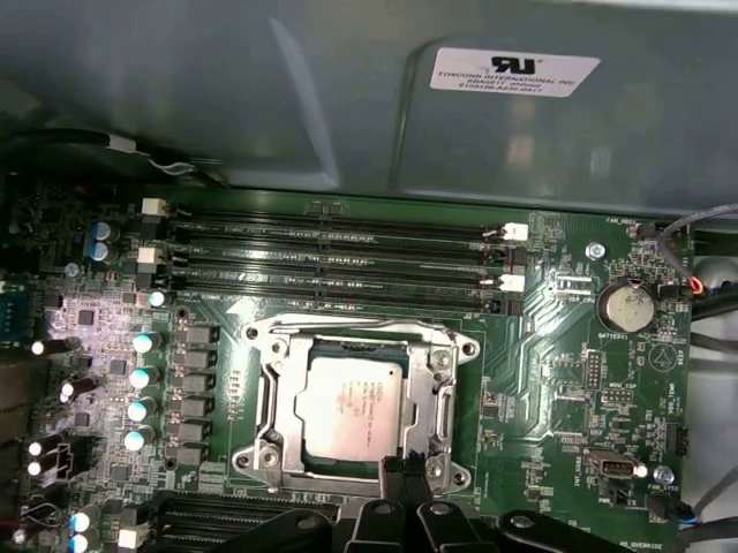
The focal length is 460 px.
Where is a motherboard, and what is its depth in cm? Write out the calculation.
Pixel: (245, 345)
Endpoints: (46, 367), (686, 378)
Size in pixels = √((686 - 46)² + (378 - 367)²) = 640 px
Actual size ≈ 28.1 cm
Depth = focal length × actual size / size in pixels = 460 × 28.1 / 640 = 20.2 cm
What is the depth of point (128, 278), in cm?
20.1
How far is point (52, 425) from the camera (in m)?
0.200
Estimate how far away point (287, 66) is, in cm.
9.7
